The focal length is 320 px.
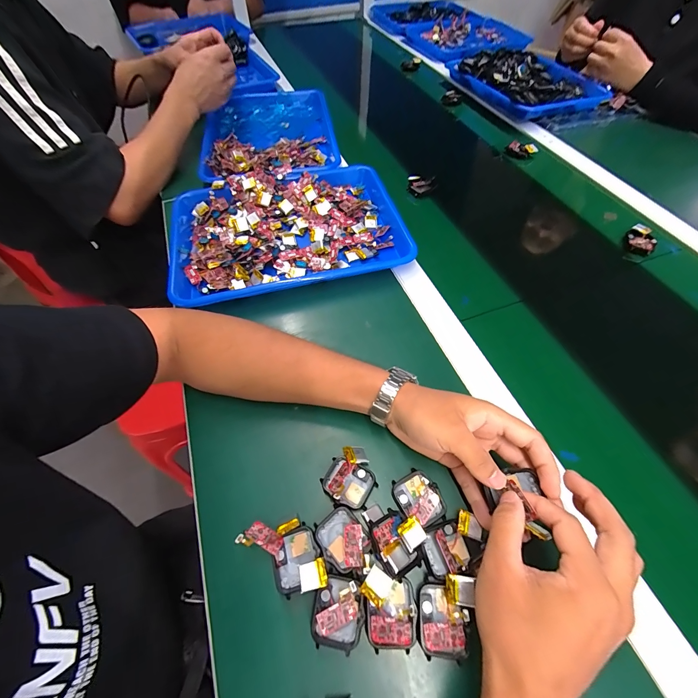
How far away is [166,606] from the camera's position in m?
0.32

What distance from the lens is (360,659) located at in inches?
9.51

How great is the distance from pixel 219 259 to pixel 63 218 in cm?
29.8

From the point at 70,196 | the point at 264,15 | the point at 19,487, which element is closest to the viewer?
the point at 19,487

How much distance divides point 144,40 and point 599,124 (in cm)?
126.2

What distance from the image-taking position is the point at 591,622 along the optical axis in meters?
0.18

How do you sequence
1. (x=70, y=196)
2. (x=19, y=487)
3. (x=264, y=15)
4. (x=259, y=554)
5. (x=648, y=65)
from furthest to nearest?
(x=264, y=15), (x=648, y=65), (x=70, y=196), (x=259, y=554), (x=19, y=487)

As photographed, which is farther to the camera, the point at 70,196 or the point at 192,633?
the point at 70,196

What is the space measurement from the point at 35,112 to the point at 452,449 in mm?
667

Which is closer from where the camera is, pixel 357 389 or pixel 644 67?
pixel 357 389

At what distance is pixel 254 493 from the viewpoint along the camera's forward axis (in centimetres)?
30.3

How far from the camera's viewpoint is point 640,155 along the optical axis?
0.62 m

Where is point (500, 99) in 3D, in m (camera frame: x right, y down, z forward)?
(0.328, -0.540, 0.691)

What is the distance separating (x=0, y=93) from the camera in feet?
1.33

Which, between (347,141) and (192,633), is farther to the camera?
(347,141)

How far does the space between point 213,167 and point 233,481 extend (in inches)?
20.62

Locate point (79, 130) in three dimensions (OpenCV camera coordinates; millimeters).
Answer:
(-401, -324, 474)

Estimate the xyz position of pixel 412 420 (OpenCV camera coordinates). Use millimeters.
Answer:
(53, 60, 265)

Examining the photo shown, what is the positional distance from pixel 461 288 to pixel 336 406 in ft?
3.93

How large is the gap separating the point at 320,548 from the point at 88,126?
66.1 cm

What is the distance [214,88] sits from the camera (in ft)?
1.92

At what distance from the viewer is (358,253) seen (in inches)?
17.90

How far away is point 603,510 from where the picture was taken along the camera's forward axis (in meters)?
0.22
